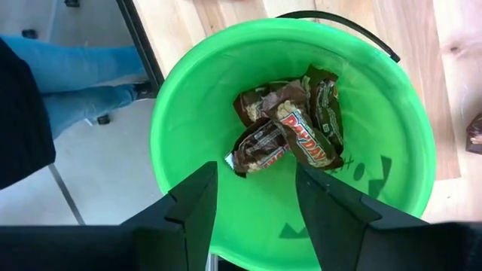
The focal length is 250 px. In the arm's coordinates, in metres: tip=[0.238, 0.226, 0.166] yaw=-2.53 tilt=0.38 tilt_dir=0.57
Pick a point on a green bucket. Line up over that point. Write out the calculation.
Green bucket: at (194, 98)
Where the gripper would land: (301, 115)
Error right in the image ≈ -0.069 m
Error up in the image ≈ 0.019 m
Image right, in the arm's axes = (cos(yaw), sin(yaw)) = (cos(-2.53), sin(-2.53)) = (-0.819, -0.574)
Image up, in the arm's axes = (-sin(yaw), cos(yaw)) = (0.574, -0.819)
Move = error right × image right + error up × image up = -0.069 × (-0.819, -0.574) + 0.019 × (0.574, -0.819) = (0.067, 0.024) m
Target = tip + move = (0.238, 0.226) + (0.067, 0.024) = (0.305, 0.250) m
Distance to move = √(0.067² + 0.024²) = 0.071 m
Lined up to begin with (within 0.02 m)? 0.071 ≥ 0.02, so no
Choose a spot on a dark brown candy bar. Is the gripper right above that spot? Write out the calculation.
Dark brown candy bar: at (260, 147)
Where the gripper would land: (301, 115)
Error right in the image ≈ -0.038 m
Error up in the image ≈ -0.039 m
Image right, in the arm's axes = (cos(yaw), sin(yaw)) = (cos(-2.53), sin(-2.53)) = (-0.819, -0.574)
Image up, in the arm's axes = (-sin(yaw), cos(yaw)) = (0.574, -0.819)
Move = error right × image right + error up × image up = -0.038 × (-0.819, -0.574) + (-0.039) × (0.574, -0.819) = (0.009, 0.054) m
Target = tip + move = (0.238, 0.226) + (0.009, 0.054) = (0.247, 0.280) m
Distance to move = √(0.009² + 0.054²) = 0.055 m
Lined up (within 0.02 m)? 0.055 ≥ 0.02, so no
